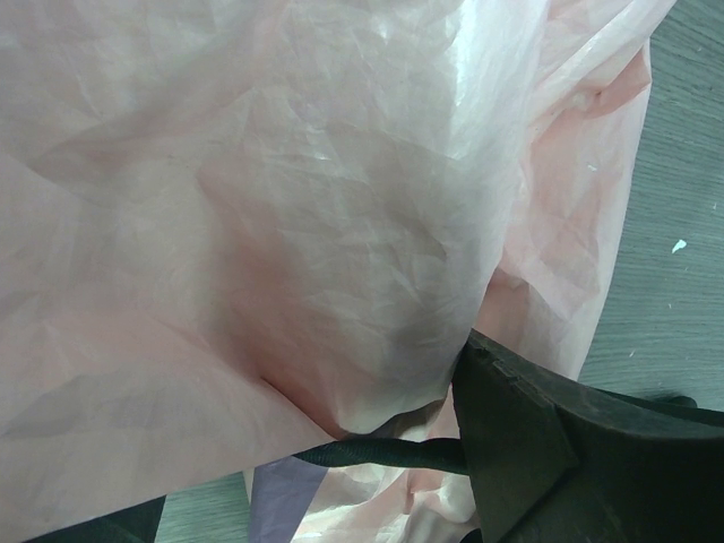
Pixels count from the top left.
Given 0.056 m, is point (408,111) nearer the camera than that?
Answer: no
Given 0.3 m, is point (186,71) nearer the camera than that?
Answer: yes
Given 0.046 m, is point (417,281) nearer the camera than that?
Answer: no
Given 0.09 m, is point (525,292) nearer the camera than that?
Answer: no
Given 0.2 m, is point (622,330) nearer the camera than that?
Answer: no
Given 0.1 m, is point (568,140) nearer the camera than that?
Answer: no
